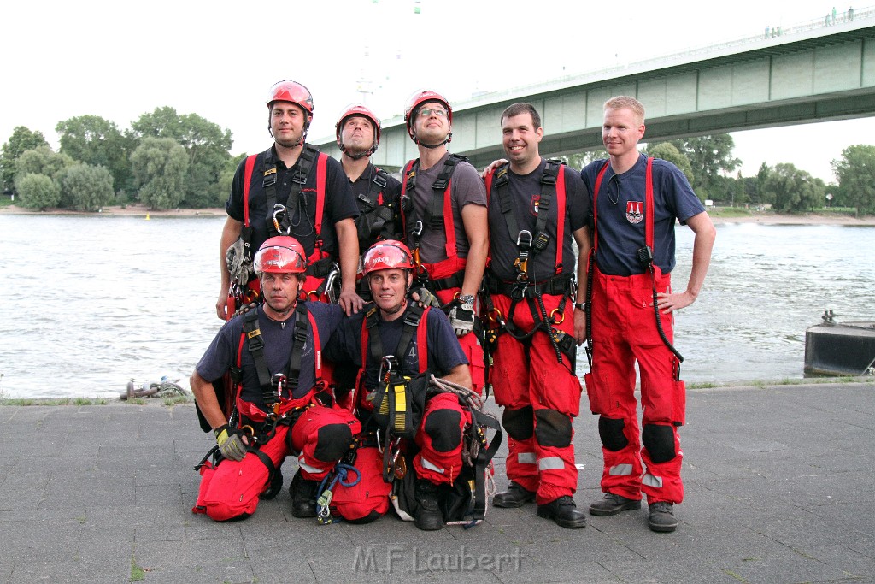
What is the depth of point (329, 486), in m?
4.730
